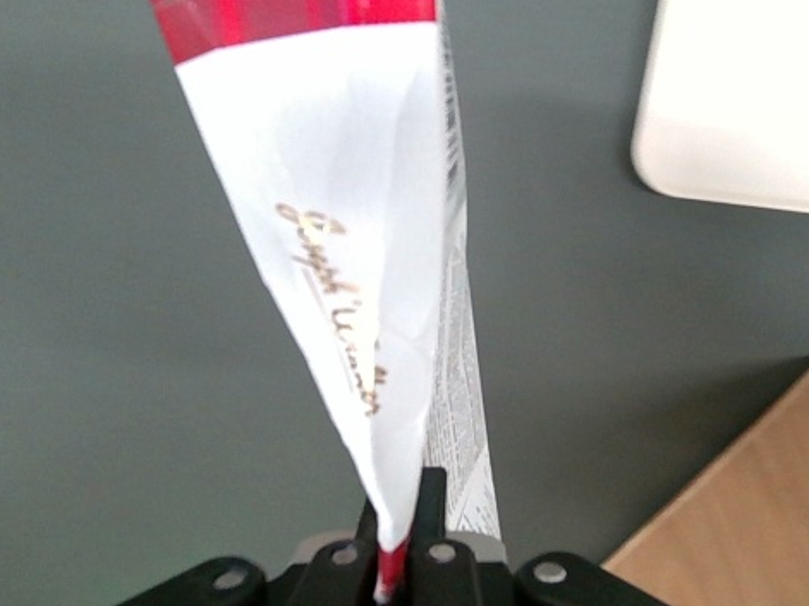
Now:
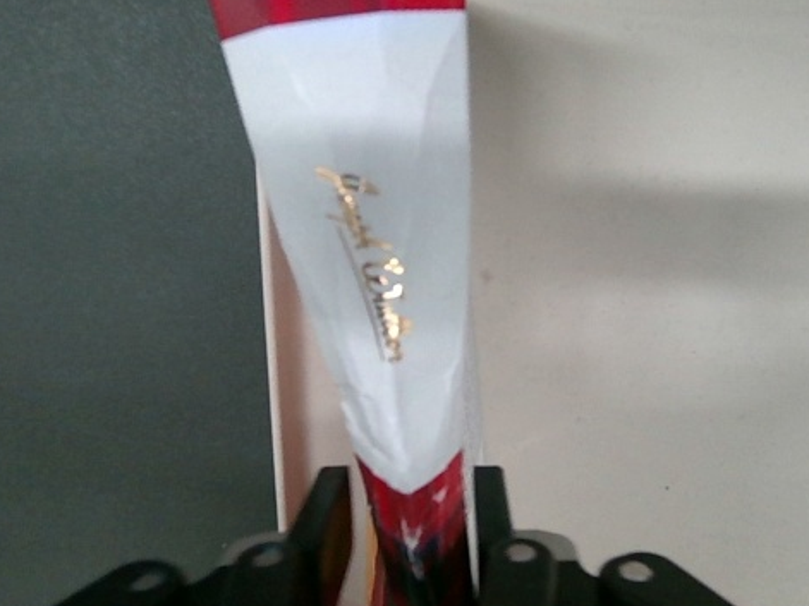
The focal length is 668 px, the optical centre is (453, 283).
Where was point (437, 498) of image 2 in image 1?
moved
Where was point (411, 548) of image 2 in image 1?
moved
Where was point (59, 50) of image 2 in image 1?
out of view
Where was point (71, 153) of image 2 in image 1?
out of view
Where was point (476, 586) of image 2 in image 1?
on the gripper
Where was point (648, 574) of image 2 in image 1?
on the gripper
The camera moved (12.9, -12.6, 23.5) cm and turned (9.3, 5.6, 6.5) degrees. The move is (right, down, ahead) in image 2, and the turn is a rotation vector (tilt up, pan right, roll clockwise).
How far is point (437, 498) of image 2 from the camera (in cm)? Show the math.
Same point in image 1: it moved, so can't triangulate
Estimated depth ~ 10.5 cm
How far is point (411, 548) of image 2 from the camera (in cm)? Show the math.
Same point in image 1: it moved, so can't triangulate
Estimated depth ~ 10.6 cm
